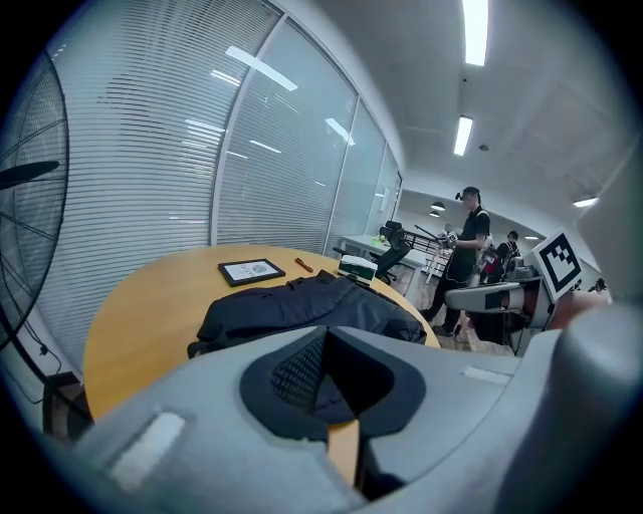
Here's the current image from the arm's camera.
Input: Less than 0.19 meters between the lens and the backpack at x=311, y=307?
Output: no
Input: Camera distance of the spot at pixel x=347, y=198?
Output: It's about 1.68 meters away.
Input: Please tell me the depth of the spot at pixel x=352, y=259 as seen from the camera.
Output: That's 0.66 meters.
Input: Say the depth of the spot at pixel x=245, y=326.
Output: Depth: 0.22 meters.
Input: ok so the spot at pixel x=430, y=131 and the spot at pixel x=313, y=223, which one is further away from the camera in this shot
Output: I think the spot at pixel x=430, y=131.
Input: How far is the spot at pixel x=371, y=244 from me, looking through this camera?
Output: It's 1.71 meters away.
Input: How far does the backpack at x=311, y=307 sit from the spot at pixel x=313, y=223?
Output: It's about 1.11 meters.
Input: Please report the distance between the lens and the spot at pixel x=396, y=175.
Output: Roughly 3.03 meters.
